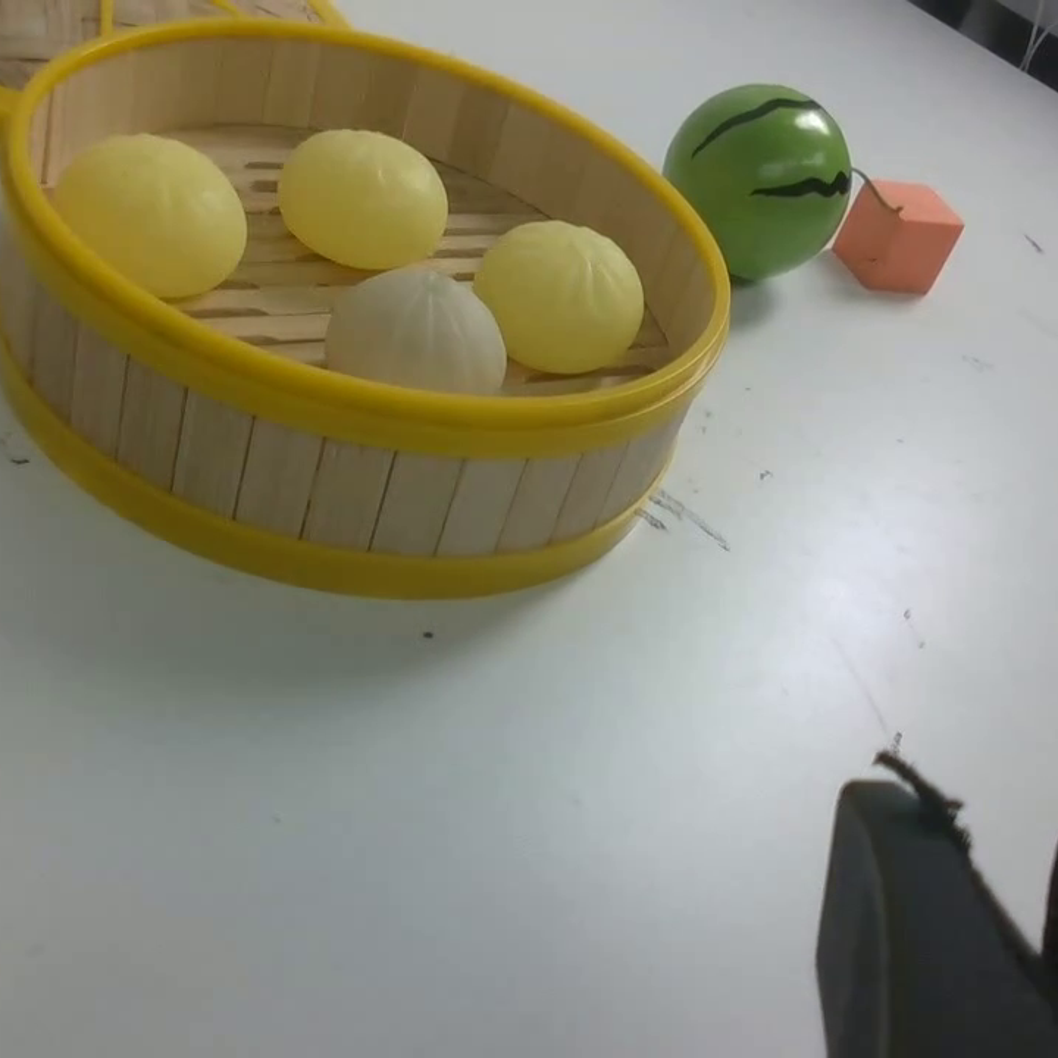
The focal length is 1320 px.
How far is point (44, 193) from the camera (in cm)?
37.3
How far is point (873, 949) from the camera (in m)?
0.10
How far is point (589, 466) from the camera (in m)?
0.36
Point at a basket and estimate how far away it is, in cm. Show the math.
Pixel: (356, 412)
Edge pixels: (7, 224), (691, 403)
Span in the image = sqrt((691 - 7)**2 + (403 - 224)**2) = 707 px
Real span ~ 18.7 cm
Distance = focal length * real span / span in the image = 1320 * 18.7 / 707 = 34.9 cm
